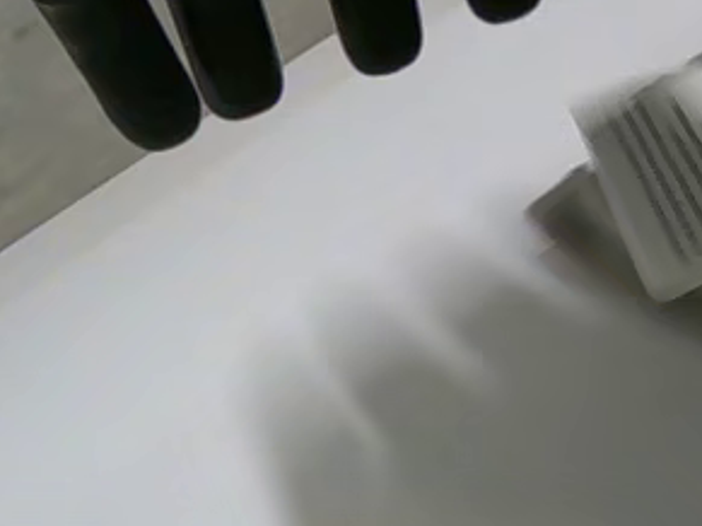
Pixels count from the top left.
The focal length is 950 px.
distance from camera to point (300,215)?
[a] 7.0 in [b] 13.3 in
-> b
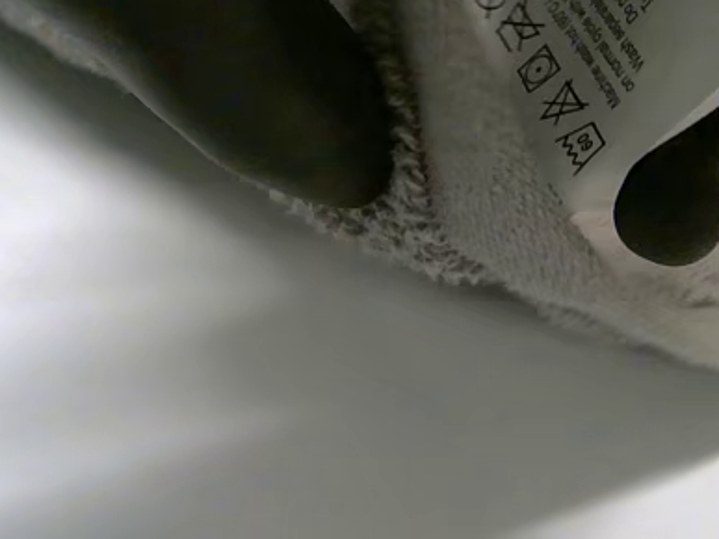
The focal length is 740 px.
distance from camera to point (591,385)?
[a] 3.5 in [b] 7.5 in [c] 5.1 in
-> b
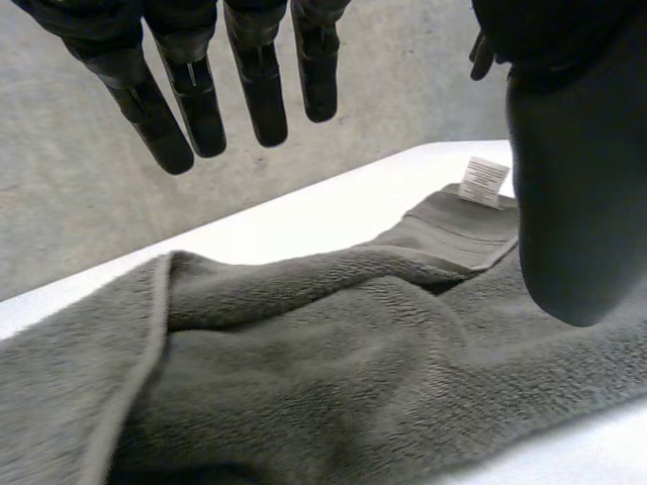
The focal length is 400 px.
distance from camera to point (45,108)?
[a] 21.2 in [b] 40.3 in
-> a
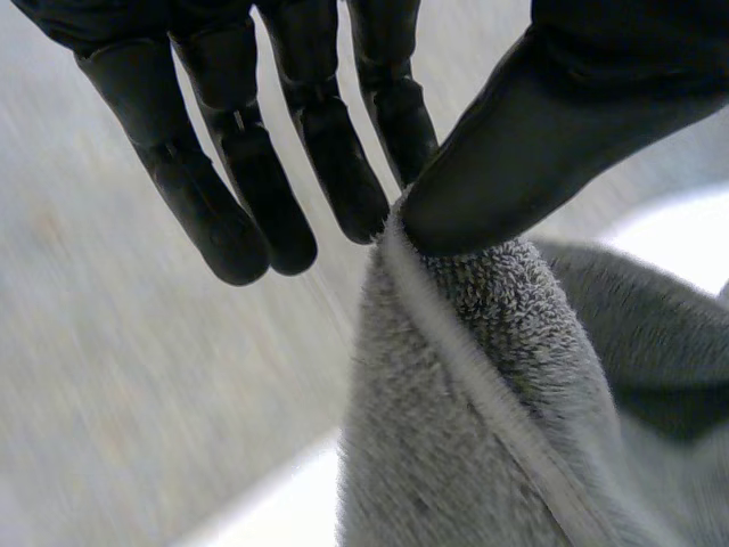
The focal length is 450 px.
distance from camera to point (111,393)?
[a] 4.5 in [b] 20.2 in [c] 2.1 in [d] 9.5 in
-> b
